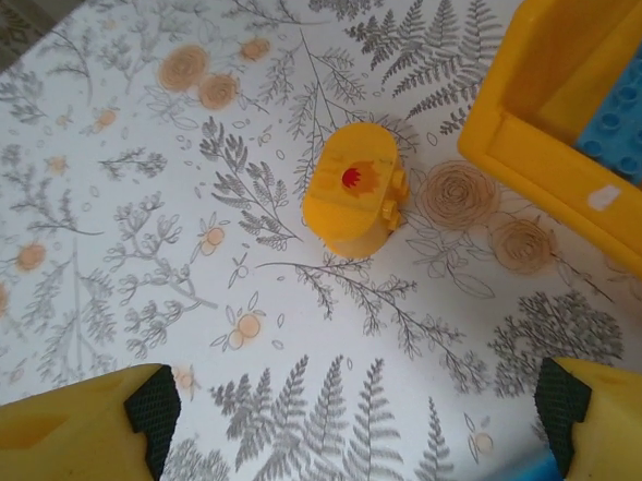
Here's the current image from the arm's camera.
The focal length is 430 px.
Tell me the horizontal and vertical moves to align the end effector with the blue lego located at (626, 136). Answer in mm.
=> 123 to the right / 25 up
Give me the depth of the orange lego located at (356, 189). Answer in mm. Just the number.
=> 202
Along the gripper's forward direction, how far do the fingertips have left to the blue lego located at (626, 136)? Answer in mm. Just the number.
=> 116
